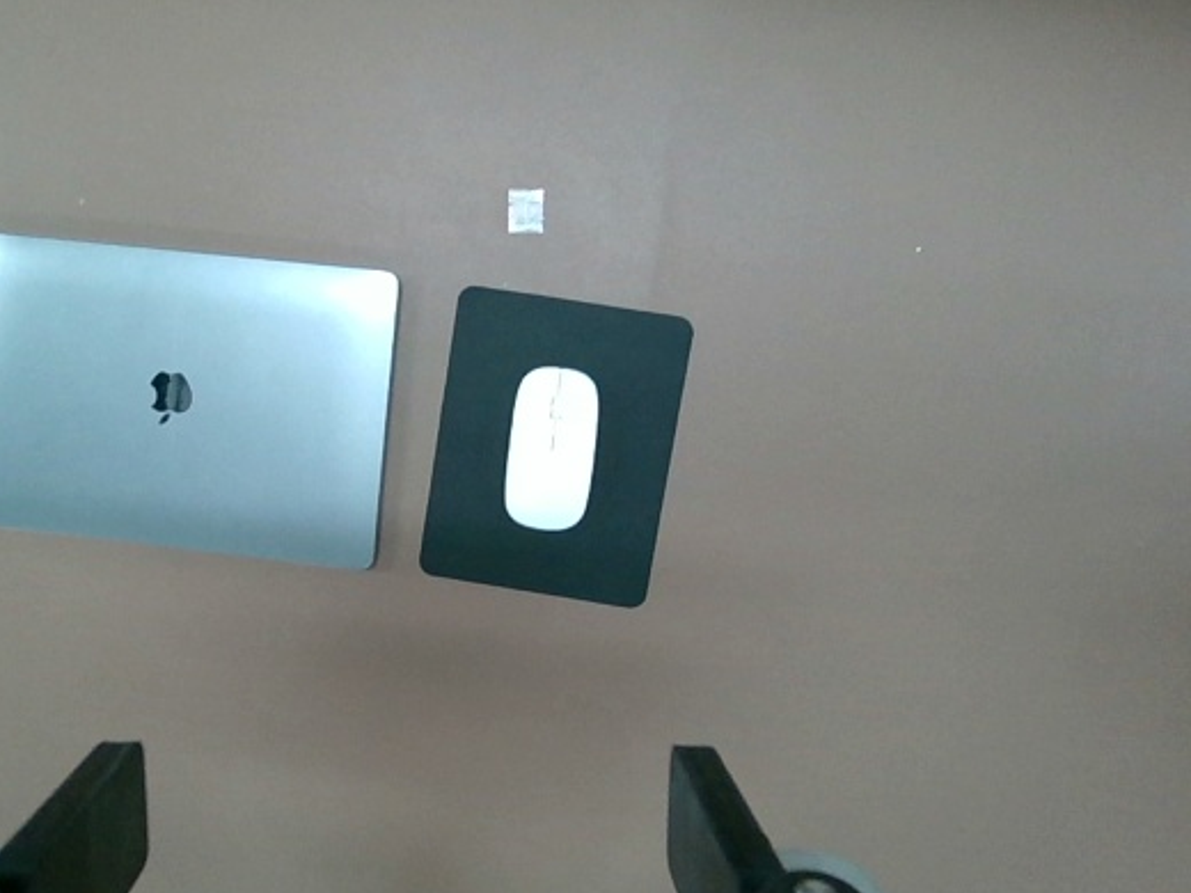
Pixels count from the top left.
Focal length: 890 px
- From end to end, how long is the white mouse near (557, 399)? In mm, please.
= 115
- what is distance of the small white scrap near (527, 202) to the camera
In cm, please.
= 60.6
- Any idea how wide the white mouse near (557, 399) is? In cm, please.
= 6.1
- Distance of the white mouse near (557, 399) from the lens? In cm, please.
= 61.9
